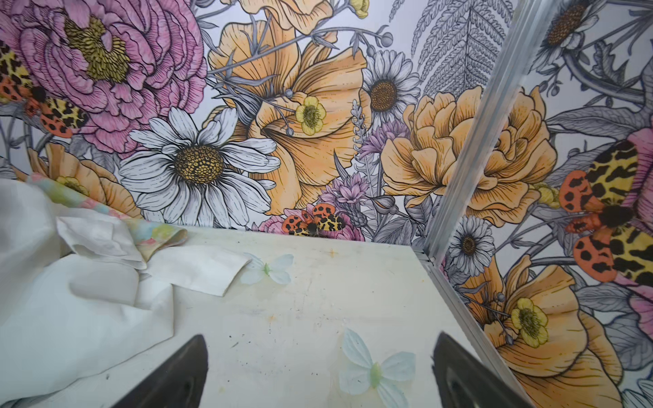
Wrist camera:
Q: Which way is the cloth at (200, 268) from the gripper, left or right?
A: Left, that's it.
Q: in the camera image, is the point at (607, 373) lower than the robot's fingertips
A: Yes.
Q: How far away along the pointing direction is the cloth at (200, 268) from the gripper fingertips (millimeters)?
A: Around 252 millimeters forward.
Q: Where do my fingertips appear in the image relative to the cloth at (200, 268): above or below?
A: In the image, the fingertips are below the cloth at (200, 268).
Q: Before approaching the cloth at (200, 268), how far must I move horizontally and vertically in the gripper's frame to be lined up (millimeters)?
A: Go 200 millimeters left and 163 millimeters down.
